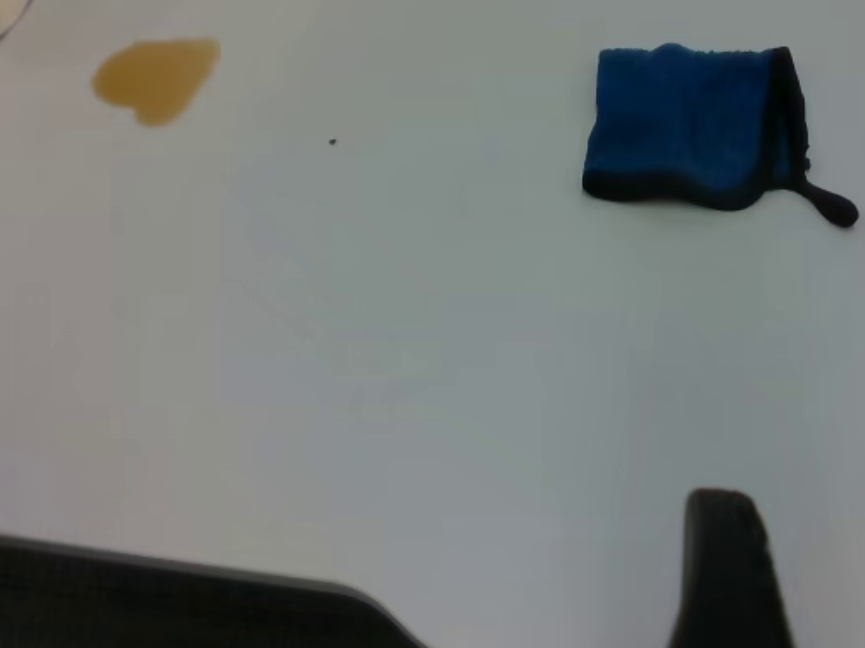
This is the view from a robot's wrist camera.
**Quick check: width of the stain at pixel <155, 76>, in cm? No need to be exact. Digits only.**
6

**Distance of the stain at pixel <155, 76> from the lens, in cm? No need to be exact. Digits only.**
62

